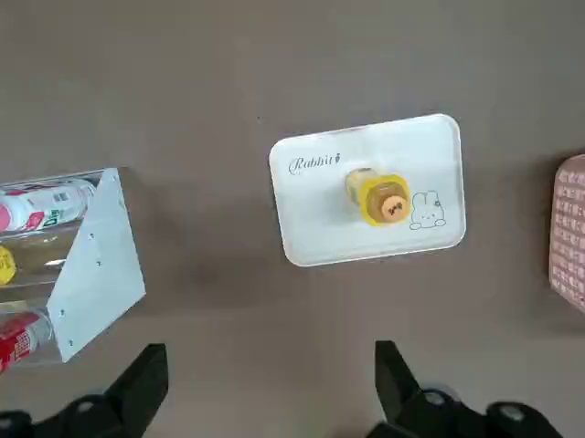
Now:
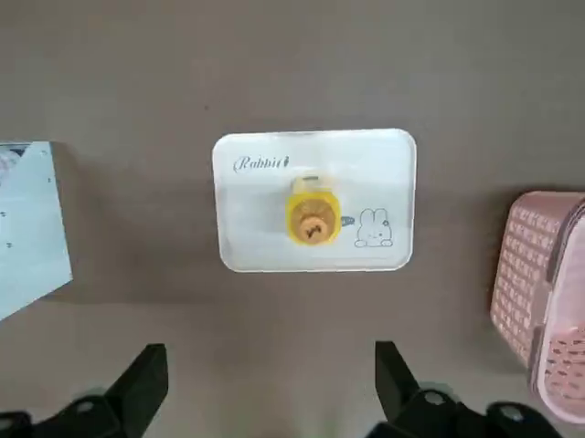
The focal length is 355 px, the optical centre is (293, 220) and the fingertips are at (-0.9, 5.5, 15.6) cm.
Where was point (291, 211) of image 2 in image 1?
[366, 194]
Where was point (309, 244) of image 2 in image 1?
[384, 224]
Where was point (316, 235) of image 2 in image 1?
[398, 212]
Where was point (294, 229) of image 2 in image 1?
[371, 212]
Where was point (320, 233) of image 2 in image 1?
[401, 209]
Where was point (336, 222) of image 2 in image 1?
[408, 201]
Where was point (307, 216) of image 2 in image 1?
[387, 196]
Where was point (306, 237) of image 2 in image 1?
[388, 215]
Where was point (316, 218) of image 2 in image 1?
[396, 196]
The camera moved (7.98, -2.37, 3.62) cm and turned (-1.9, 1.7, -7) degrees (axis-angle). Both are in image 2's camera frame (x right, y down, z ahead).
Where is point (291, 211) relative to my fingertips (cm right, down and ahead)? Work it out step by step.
Same point in image 1: (366, 194)
Lens distortion: small
Corrected for the turn = (366, 194) rotated by (1.9, -1.7, 7) degrees = (359, 191)
Disparity in x = 359 - 291 = 68 px
Pixels from centre = 359 - 293 = 66 px
Depth = (focal length * move right - pixels from centre * move ahead) / disparity = (355 * 7.98 - 66 * 3.62) / 68 = (2832.9 - 238.92) / 68 = 2593.98 / 68 = 38.1 cm
Right of the camera = (x - centre x) * depth / focal length = (291 - 293) * 38.1 / 355 = -0.2 cm
Down from the camera = (y - centre y) * depth / focal length = (211 - 220) * 38.1 / 355 = -1.0 cm
From the fingertips = (right, down, depth) - fingertips = (-0.2, -1.0, 38.1) - (-0.9, 5.5, 15.6) = (0.7, -6.5, 22.5) cm
Between the fingers? no
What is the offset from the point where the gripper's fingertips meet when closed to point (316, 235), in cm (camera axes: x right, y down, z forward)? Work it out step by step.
Same point in image 1: (398, 212)
Lens distortion: small
Corrected for the turn = (398, 212) rotated by (1.9, -1.7, 7) degrees = (388, 212)
Disparity in x = 388 - 316 = 72 px
Pixels from centre = 388 - 293 = 95 px
Depth = (focal length * move right - pixels from centre * move ahead) / disparity = (355 * 7.98 - 95 * 3.62) / 72 = (2832.9 - 343.9) / 72 = 2489 / 72 = 34.6 cm
Right of the camera = (x - centre x) * depth / focal length = (316 - 293) * 34.6 / 355 = 2.2 cm
Down from the camera = (y - centre y) * depth / focal length = (235 - 220) * 34.6 / 355 = 1.5 cm
From the fingertips = (right, down, depth) - fingertips = (2.2, 1.5, 34.6) - (-0.9, 5.5, 15.6) = (3.1, -4.0, 19.0) cm
Between the fingers? no
